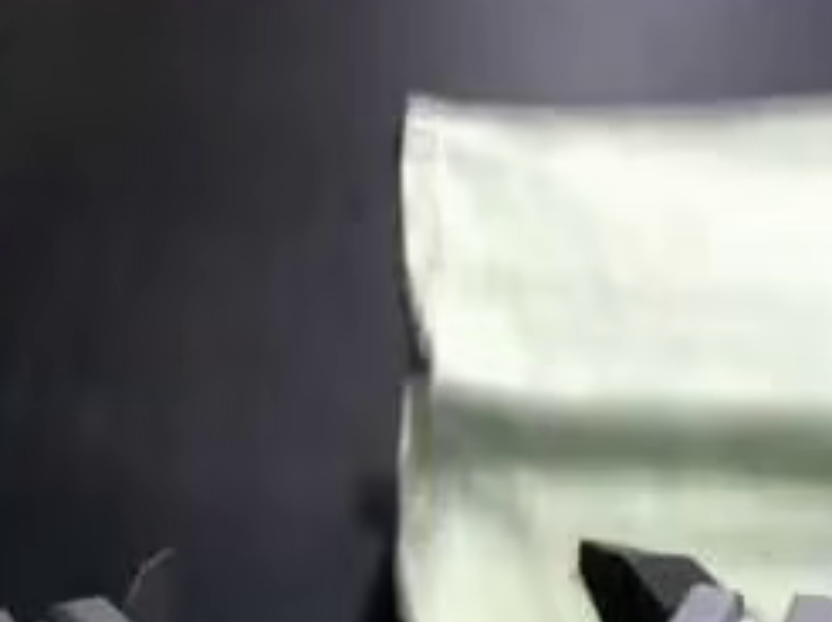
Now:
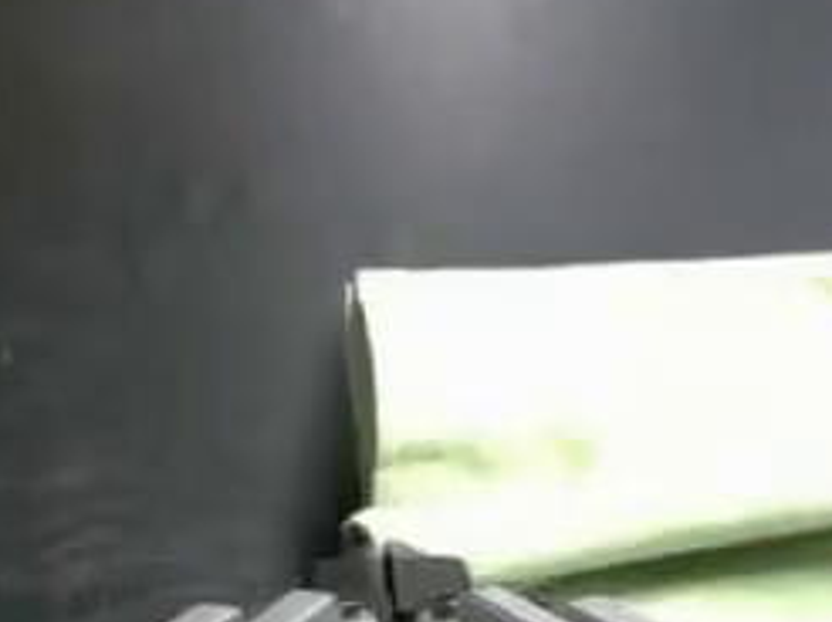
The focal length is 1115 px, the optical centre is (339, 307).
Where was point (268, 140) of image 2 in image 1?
[388, 174]
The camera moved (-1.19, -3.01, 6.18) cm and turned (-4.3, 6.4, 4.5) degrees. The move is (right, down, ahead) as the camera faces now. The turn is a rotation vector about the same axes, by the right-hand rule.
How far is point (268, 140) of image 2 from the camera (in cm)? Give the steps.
Same point in image 1: (388, 174)
Lens distortion: small
With the camera's turn undone = (388, 174) rotated by (4.3, -6.4, -4.5) degrees = (249, 89)
Disparity in y = 89 - 140 = -51 px
Pixels from centre = 89 - 307 = -218 px
Depth = (focal length * move down - pixels from centre * move ahead) / disparity = (1115 * (-3.01) - (-218) * 6.18) / (-51) = (-3356.15 - (-1347.24)) / (-51) = -2008.91 / (-51) = 39.4 cm
